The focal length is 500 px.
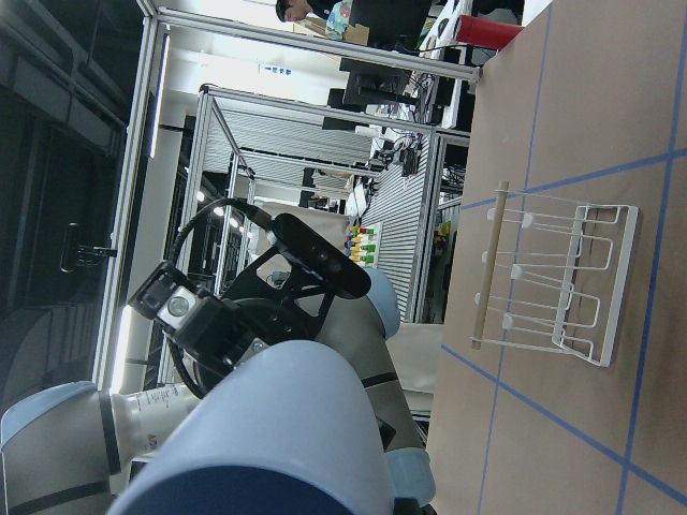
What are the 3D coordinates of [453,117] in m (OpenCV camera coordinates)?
(0.434, -0.547, 1.959)

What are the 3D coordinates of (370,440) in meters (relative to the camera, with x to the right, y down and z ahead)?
(0.008, 0.053, 0.142)

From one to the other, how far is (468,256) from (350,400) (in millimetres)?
1219

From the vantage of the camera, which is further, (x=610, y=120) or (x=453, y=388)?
(x=453, y=388)

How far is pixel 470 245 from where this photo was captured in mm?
1317

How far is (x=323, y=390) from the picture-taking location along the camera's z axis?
0.150 metres

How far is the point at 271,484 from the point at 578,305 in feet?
2.422

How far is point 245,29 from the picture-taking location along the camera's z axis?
133.0 cm

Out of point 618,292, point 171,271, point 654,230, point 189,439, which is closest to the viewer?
point 189,439

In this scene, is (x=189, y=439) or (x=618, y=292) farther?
(x=618, y=292)

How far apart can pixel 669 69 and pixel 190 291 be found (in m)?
0.704

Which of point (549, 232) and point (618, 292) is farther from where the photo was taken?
point (549, 232)

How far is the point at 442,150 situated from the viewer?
6.543ft

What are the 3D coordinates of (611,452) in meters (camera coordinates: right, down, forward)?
(0.364, 0.268, 0.671)

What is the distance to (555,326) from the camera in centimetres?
84.1

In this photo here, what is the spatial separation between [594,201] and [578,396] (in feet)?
1.010

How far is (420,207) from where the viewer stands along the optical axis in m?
2.028

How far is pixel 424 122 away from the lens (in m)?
2.144

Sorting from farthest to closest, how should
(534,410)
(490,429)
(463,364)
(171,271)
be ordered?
(463,364)
(490,429)
(534,410)
(171,271)

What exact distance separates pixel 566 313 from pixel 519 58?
0.656 meters

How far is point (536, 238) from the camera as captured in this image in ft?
3.163

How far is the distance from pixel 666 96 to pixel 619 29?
18.9 centimetres

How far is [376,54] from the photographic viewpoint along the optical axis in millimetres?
1363
